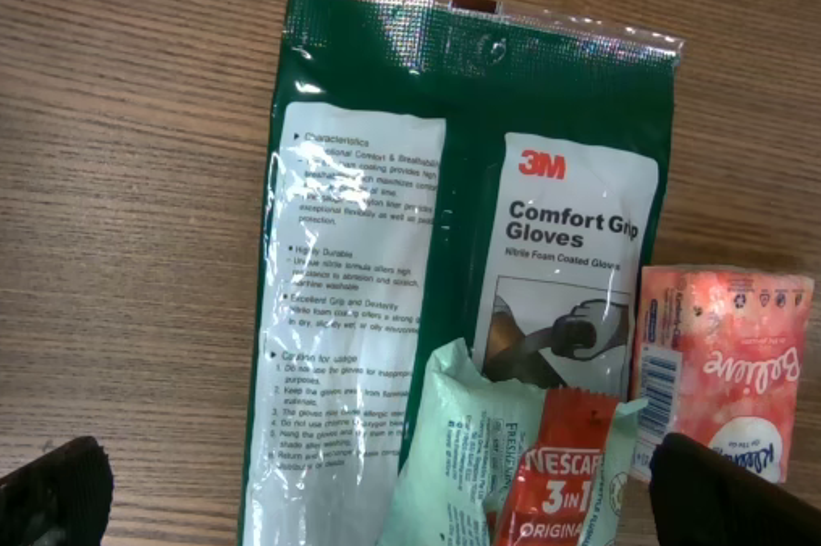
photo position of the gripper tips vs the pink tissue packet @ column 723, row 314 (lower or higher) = lower
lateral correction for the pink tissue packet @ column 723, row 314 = right
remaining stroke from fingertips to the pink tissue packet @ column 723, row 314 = 7.2 centimeters
